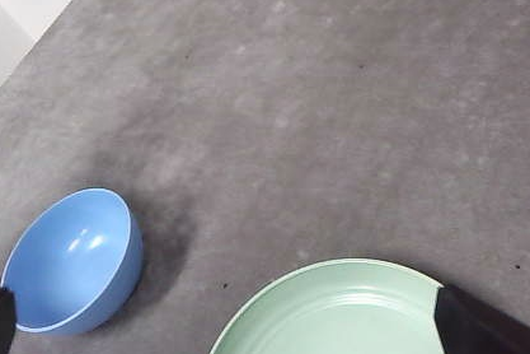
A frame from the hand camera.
**am i left of the bowl seen at (73, 261)
Answer yes or no.**
No

**Along the line the hand is pointing, how far ahead of the fingertips does the bowl seen at (73, 261) lie in centimetres?**
36.8

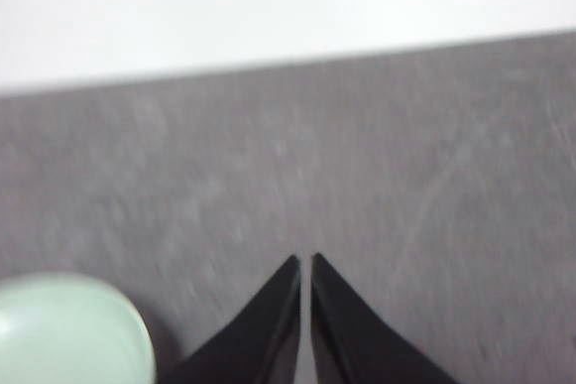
**am i left of the green plate seen at (62, 336)
Answer yes or no.**
No

**Along the line the hand is pointing, how far ahead of the fingertips does the green plate seen at (62, 336) lie in centimetres?**
13.3

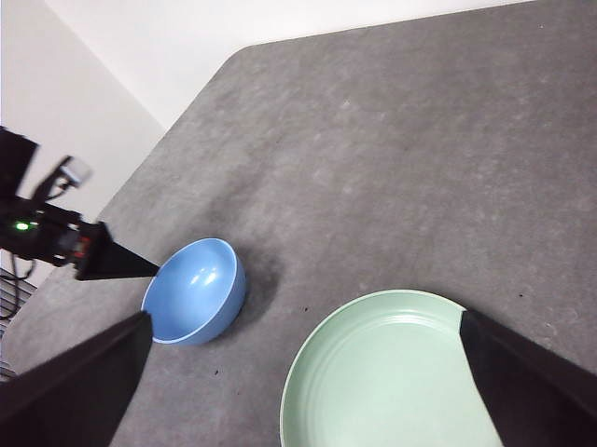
**am i left of the plate seen at (392, 372)
Answer yes or no.**
Yes

**Along the line the hand is pointing, how far ahead of the fingertips does the plate seen at (392, 372) lie in centimetres?**
19.6

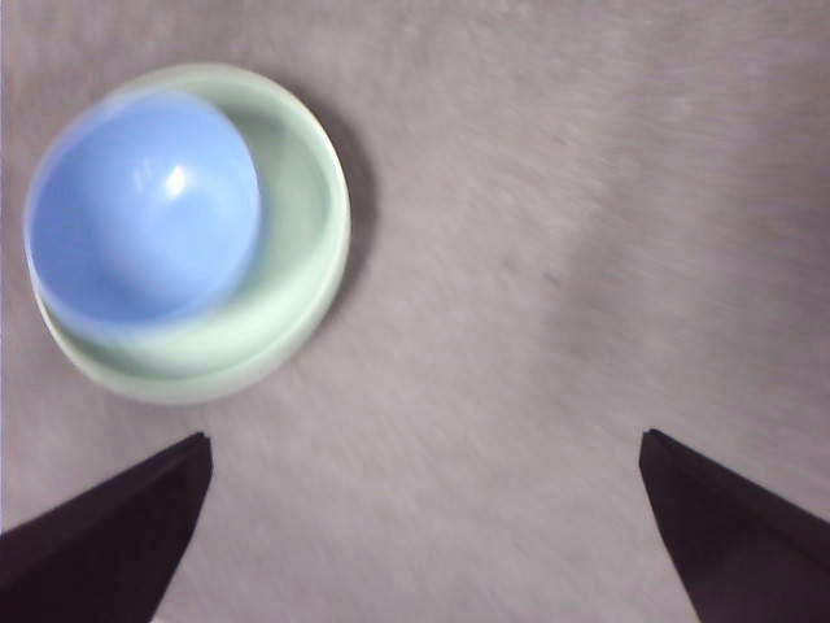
**am i left of the bowl seen at (143, 209)
Answer yes or no.**
No

**Along the line the hand is pointing, how far ahead of the fingertips does the bowl seen at (143, 209) lie in centimetres?**
24.9

